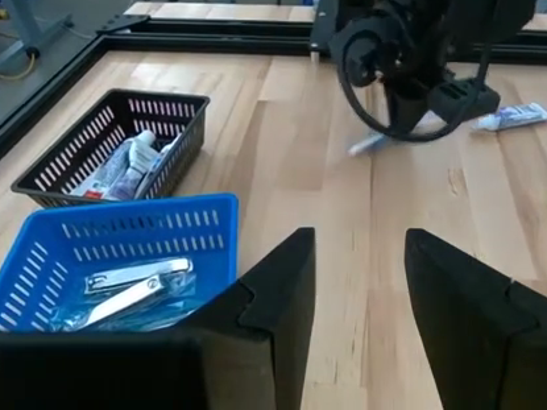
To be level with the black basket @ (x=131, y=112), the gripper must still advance 35 centimetres.
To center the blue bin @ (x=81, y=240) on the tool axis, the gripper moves 20 centimetres to the left and 10 centimetres down.
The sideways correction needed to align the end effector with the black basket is 22 centimetres to the left.
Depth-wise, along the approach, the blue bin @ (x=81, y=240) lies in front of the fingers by 19 centimetres.
